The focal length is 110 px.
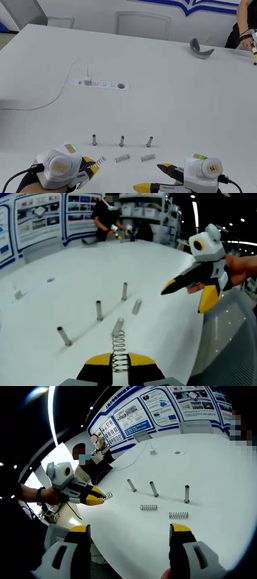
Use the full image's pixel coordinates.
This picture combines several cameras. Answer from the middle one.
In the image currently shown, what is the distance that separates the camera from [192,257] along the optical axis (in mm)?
1166

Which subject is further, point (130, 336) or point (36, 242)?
point (36, 242)

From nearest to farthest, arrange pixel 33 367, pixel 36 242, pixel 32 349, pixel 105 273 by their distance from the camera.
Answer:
pixel 33 367, pixel 32 349, pixel 105 273, pixel 36 242

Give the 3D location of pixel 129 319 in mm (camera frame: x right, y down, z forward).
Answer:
(4, 77, 275)

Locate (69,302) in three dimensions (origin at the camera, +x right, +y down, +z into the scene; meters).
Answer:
(-0.183, 0.038, 0.300)

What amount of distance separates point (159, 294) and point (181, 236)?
5.523 meters

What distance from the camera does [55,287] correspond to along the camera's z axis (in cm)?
36.5

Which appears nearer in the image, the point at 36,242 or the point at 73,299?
the point at 73,299

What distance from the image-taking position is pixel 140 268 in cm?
57.3

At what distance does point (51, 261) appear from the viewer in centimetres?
63.3

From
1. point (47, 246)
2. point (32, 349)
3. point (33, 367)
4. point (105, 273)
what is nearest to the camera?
point (33, 367)

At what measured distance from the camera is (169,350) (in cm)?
20.7

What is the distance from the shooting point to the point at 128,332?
0.786 feet

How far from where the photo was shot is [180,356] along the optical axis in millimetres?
193

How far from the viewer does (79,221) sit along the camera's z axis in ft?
6.123

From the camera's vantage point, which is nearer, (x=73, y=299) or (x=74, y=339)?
(x=74, y=339)

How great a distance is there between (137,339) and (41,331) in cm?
24.5

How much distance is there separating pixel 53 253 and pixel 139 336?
1.075m

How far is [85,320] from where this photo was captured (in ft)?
0.833

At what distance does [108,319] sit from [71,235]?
233.6cm

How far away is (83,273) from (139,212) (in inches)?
97.69

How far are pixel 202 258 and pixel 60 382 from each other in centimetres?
38.6

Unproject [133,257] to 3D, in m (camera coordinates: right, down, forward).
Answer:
(0.037, -0.229, 0.747)
